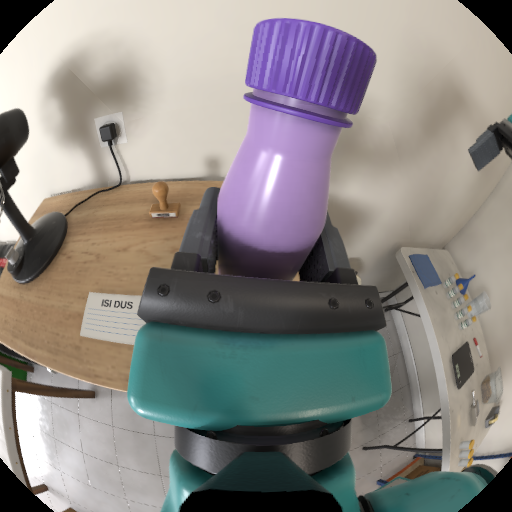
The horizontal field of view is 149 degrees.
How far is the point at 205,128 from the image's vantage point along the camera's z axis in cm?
35.3

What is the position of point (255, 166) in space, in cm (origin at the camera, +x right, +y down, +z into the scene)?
(0.0, -3.0, 6.2)

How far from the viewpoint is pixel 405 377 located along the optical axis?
1.032 metres

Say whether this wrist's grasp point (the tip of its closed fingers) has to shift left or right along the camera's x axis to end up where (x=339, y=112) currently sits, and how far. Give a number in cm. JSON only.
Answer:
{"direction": "right", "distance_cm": 2.0}

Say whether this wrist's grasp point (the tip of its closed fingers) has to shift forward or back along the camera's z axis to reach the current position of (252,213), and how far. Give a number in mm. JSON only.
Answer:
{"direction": "back", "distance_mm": 57}

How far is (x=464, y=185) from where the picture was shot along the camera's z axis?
477 mm

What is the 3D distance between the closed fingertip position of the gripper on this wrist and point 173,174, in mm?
415

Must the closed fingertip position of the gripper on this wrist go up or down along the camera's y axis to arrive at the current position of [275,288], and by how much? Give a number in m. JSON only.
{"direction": "down", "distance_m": 0.038}

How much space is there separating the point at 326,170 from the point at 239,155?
3.3 centimetres

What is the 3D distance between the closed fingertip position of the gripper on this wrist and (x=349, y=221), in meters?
0.624

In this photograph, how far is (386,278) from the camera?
1.147m

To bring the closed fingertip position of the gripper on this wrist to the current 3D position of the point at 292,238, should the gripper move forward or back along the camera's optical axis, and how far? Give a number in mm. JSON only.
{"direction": "back", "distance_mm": 53}

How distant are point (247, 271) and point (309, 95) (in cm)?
7.8

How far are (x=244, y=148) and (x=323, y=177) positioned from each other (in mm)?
31

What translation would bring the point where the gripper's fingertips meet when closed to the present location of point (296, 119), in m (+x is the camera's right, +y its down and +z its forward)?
(0.007, -0.012, -0.082)

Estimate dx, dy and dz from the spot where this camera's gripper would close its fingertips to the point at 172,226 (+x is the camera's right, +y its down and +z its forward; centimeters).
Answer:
(-16.4, -2.9, 21.9)

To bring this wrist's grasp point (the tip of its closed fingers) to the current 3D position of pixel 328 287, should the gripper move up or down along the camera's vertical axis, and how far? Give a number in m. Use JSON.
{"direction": "down", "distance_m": 0.039}

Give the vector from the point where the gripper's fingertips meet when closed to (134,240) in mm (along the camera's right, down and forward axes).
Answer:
(-230, -2, 188)

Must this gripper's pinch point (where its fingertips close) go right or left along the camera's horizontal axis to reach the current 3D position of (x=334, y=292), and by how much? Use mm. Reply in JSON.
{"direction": "right", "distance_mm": 25}

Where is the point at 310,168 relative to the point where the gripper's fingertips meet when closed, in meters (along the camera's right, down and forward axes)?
(0.013, -0.002, -0.069)
